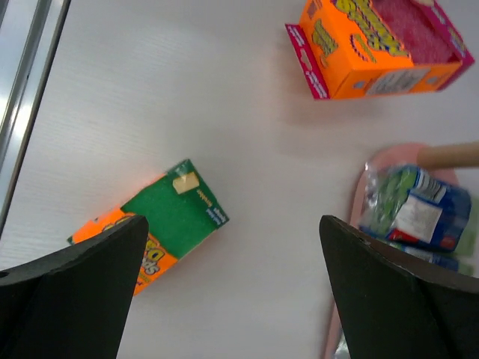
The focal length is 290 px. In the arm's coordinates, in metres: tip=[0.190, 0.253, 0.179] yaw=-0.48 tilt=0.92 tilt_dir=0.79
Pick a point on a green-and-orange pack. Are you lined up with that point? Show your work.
Green-and-orange pack: pixel (161, 221)
Spot straight below the gripper: (184, 203)
Error right in the image ≈ -0.020 m
Error up in the image ≈ -0.015 m
Image right, in the arm's axes = (cos(yaw), sin(yaw)) = (cos(-0.48), sin(-0.48)) = (0.887, -0.462)
Image up, in the arm's axes = (-sin(yaw), cos(yaw)) = (0.462, 0.887)
Move = error right · image right + error up · image up = -0.020 · (0.887, -0.462) + (-0.015) · (0.462, 0.887) = (-0.025, -0.004) m
Target = tip + move = (0.190, 0.253) + (-0.025, -0.004) = (0.165, 0.249) m
Distance to move = √((-0.025)² + (-0.004)²) = 0.025 m
Lined up (within 0.02 m)? 0.025 ≥ 0.02, so no
